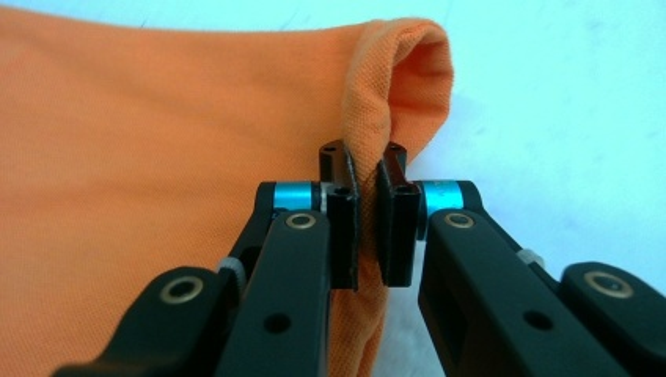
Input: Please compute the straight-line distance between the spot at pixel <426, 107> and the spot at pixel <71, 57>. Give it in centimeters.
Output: 16.6 cm
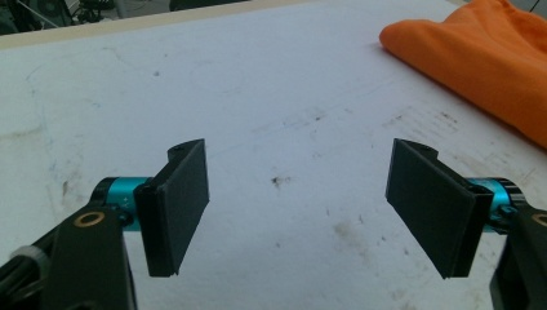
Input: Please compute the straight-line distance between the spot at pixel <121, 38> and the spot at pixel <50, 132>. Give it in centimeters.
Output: 14.2 cm
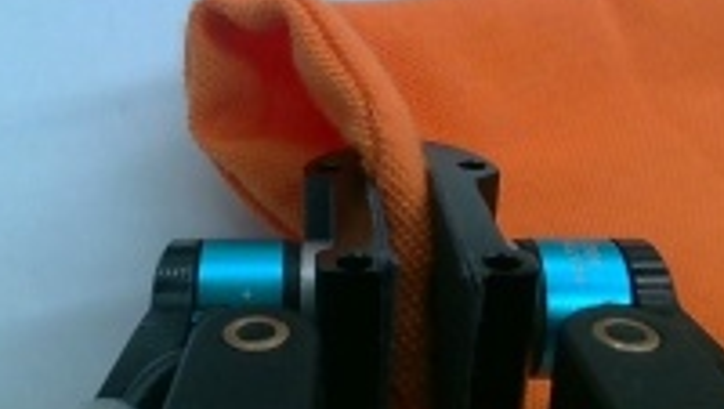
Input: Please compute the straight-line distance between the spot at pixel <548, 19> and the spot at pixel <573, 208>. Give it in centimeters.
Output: 4.1 cm
